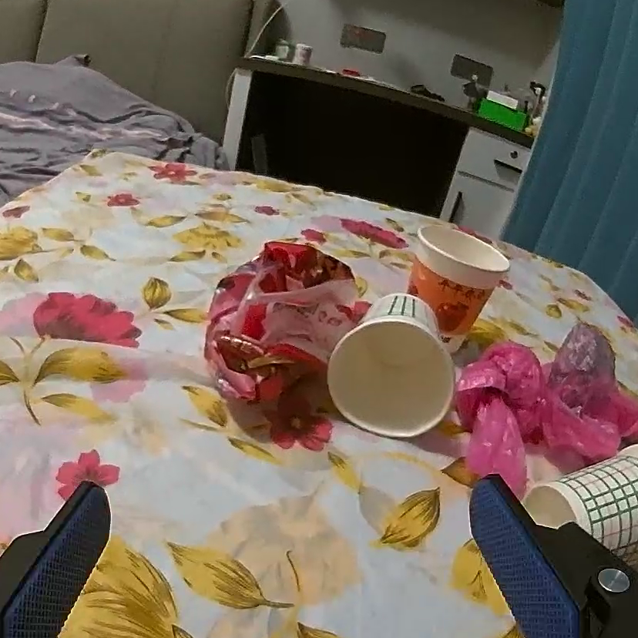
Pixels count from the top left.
Tell me if the paper cup @ x=392, y=370 would slide into a 2 in opening without touching the sides.
A) Yes
B) No
B
Am I right that the red-and-white plastic wrapper @ x=285, y=307 is wider than 2 in?
A) Yes
B) No
A
Camera-to-red-and-white plastic wrapper @ x=285, y=307 range?
A) 15.0 in
B) 9.6 in
B
